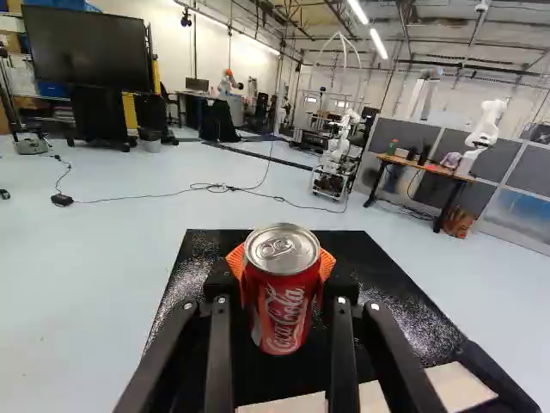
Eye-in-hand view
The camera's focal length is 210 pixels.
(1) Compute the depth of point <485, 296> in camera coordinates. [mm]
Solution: 1654 millimeters
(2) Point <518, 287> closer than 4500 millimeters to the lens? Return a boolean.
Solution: true
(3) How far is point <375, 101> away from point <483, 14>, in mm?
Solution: 3000 millimeters
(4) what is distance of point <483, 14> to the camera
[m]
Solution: 4.63 meters
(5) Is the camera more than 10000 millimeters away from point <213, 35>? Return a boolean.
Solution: false
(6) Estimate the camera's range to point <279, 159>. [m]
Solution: 4.60 meters
